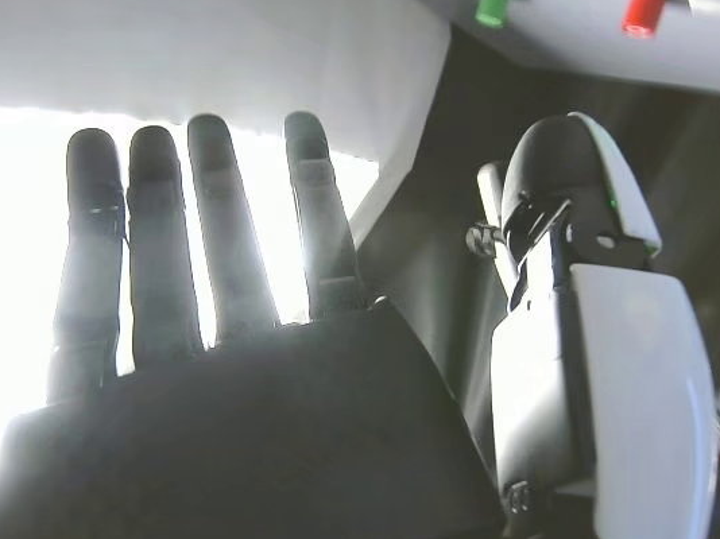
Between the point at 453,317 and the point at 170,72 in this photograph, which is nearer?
the point at 170,72

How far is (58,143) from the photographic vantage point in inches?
14.50

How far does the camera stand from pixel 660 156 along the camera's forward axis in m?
0.71

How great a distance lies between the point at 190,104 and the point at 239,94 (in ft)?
0.18

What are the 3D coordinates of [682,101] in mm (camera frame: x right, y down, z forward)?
(513, -267, 679)

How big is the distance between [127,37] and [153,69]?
0.03m

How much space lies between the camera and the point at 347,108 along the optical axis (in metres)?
0.55

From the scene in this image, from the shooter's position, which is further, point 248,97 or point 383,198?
point 383,198

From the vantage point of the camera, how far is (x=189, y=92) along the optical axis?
1.371 ft

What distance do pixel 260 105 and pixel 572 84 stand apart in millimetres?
559

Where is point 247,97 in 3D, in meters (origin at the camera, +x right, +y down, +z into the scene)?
(-0.121, -0.185, 0.459)

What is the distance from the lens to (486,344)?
89.7cm

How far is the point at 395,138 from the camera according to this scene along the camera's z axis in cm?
64.4

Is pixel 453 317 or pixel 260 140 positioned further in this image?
pixel 453 317

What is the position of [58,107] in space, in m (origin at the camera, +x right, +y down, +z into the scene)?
(-0.262, -0.142, 0.355)

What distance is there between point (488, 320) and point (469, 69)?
0.47m

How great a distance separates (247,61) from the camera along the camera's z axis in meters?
0.44

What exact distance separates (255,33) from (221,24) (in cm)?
3.6

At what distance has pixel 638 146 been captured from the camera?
719 mm

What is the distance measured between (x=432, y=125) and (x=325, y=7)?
275mm

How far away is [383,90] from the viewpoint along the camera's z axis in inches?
22.68
